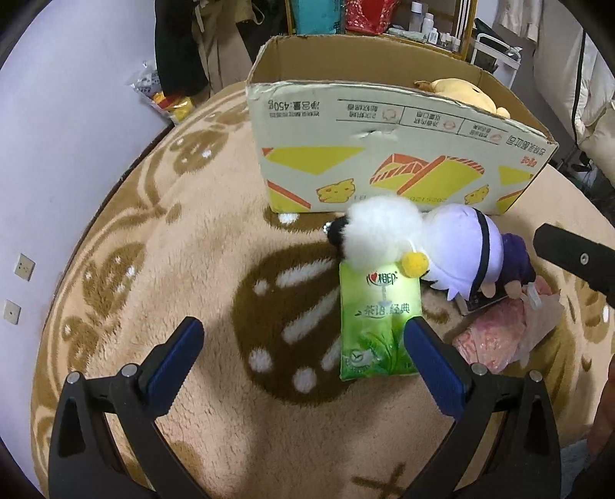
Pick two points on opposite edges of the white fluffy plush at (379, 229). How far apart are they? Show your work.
Physical span ≈ 4.1 cm
Opposite edges: (367, 199), (393, 262)
Span in pixels = sqrt((393 - 367)^2 + (262 - 199)^2) = 68 px
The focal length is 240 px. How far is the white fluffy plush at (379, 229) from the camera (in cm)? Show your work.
Depth = focal length * physical span / span in pixels = 240 * 4.1 / 68 = 14.5 cm
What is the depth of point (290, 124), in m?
0.115
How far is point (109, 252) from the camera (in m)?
0.207
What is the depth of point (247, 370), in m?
0.147
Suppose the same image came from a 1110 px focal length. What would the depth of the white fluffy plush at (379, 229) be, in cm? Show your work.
Depth = focal length * physical span / span in pixels = 1110 * 4.1 / 68 = 66.9 cm
